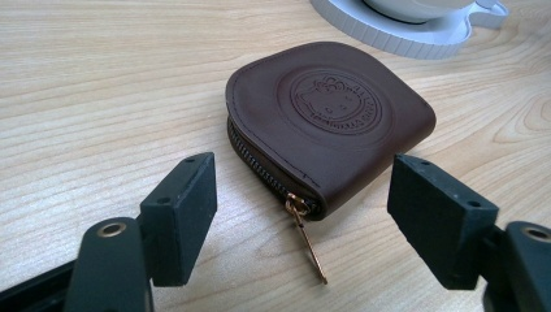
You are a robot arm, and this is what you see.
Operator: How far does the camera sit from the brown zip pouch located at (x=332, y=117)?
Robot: It's about 0.138 m away.
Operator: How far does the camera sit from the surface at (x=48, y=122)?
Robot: It's about 0.135 m away.
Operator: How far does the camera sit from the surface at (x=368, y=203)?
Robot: It's about 0.146 m away.
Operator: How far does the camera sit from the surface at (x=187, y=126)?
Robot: It's about 0.152 m away.
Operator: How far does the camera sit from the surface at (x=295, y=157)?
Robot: It's about 0.121 m away.
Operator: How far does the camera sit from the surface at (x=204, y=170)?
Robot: It's about 0.087 m away.
